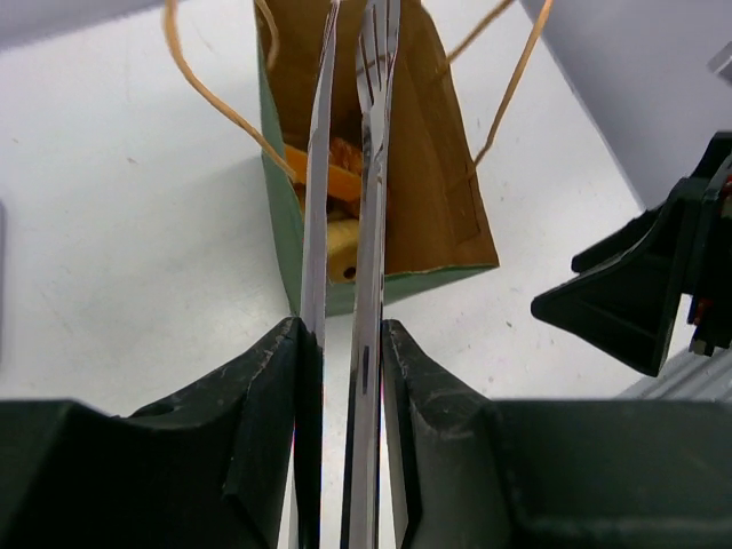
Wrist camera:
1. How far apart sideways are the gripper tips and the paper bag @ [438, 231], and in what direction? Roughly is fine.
Something like 7 centimetres right.
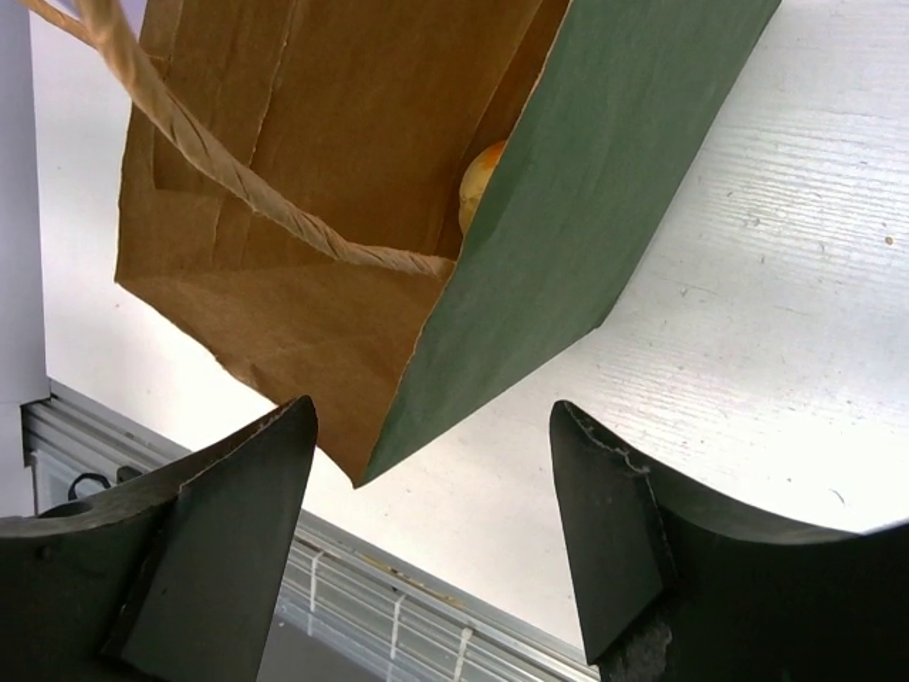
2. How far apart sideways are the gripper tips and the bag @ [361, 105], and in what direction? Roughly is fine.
Something like 4 centimetres left.
